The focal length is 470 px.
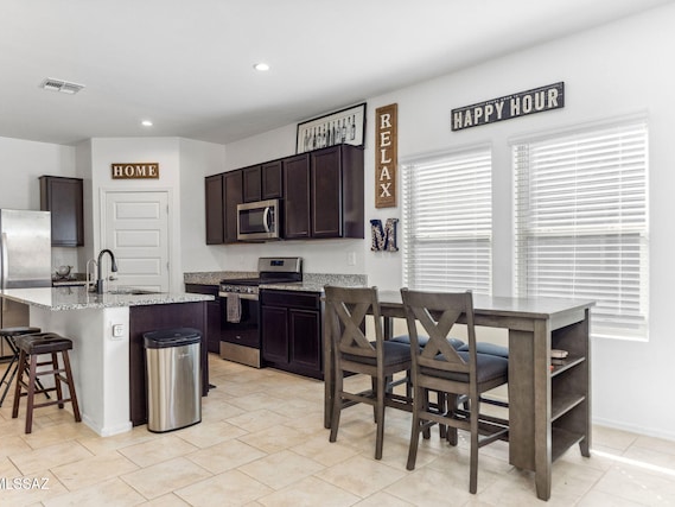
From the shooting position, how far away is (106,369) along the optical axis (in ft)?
10.2

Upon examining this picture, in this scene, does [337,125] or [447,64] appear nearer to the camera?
[447,64]

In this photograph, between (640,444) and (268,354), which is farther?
(268,354)

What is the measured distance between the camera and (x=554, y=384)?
2.88m

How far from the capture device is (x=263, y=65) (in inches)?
151

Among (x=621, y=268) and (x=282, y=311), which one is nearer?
(x=621, y=268)

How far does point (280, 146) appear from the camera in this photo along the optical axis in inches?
223

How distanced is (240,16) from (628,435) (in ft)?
12.0

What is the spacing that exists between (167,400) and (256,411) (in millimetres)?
707

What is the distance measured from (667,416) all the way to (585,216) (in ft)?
4.46

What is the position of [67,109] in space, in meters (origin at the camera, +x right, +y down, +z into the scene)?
(-2.80, -1.48, 4.83)

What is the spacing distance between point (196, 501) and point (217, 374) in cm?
251

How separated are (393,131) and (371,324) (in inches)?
73.0

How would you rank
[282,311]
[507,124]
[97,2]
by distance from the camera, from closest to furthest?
1. [97,2]
2. [507,124]
3. [282,311]

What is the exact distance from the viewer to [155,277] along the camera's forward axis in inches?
238

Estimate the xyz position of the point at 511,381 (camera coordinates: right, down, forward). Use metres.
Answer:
(0.88, 0.65, 2.41)

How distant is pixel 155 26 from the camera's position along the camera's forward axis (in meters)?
3.14

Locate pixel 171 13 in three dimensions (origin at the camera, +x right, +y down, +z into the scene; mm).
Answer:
(-1053, -1518, 2977)

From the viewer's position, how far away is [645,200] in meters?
3.11

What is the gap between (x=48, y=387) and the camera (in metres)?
3.98

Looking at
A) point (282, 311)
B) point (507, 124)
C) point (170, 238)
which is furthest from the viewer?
point (170, 238)

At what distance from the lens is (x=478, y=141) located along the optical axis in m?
3.88

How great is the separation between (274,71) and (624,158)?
8.87 ft
